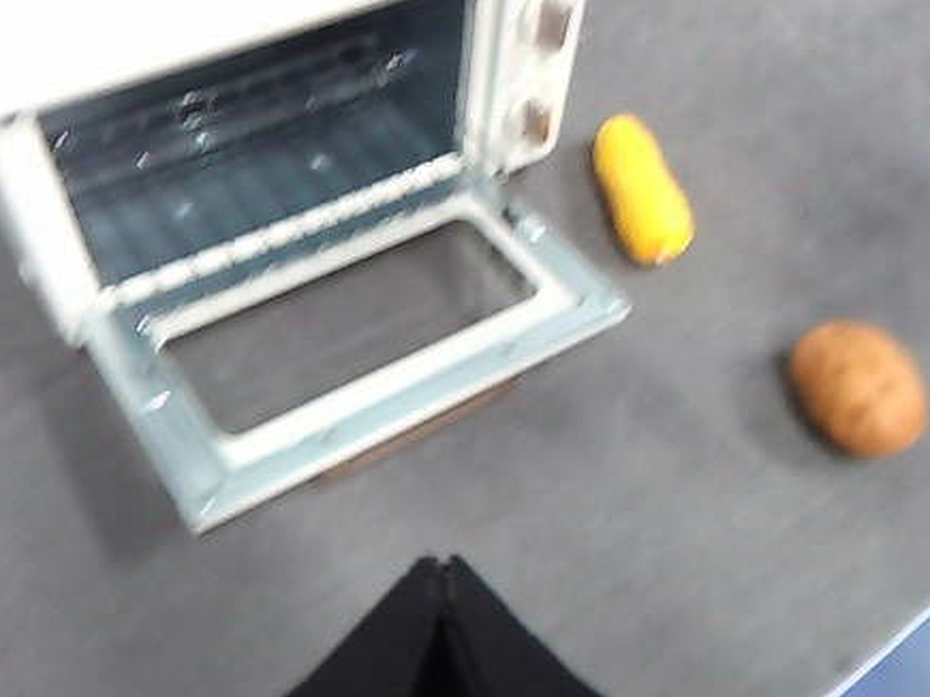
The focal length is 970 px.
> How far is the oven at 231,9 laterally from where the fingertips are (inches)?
4.1 in left
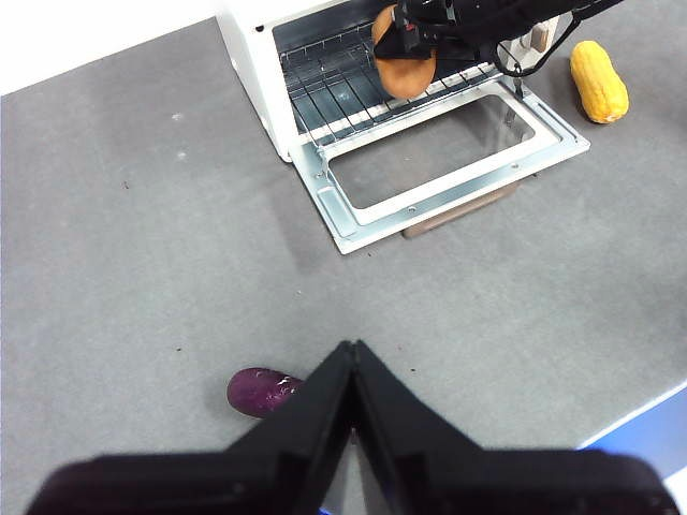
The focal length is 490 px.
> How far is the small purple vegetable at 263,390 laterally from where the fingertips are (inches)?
3.0 in left
